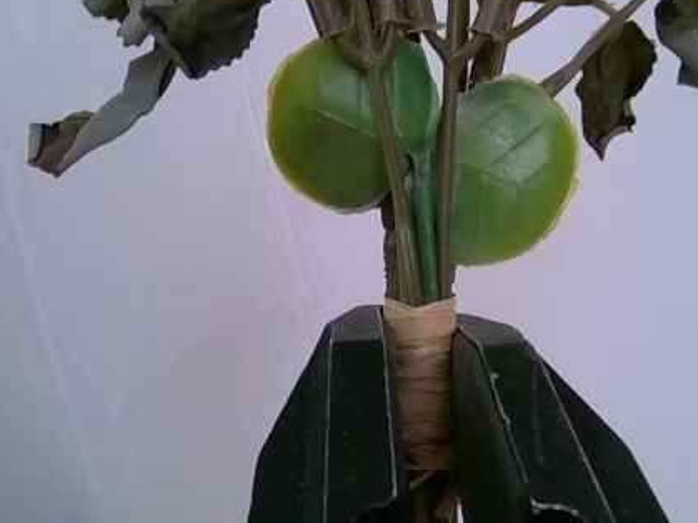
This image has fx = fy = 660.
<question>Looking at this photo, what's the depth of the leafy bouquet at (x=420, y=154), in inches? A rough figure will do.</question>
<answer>4 in.</answer>
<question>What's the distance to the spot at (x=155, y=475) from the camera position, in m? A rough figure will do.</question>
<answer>0.80 m.</answer>
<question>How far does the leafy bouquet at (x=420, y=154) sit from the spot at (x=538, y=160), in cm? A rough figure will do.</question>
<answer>2 cm.</answer>
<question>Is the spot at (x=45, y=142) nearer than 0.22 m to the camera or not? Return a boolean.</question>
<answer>True</answer>
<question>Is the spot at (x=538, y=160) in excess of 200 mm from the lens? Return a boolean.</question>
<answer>False</answer>
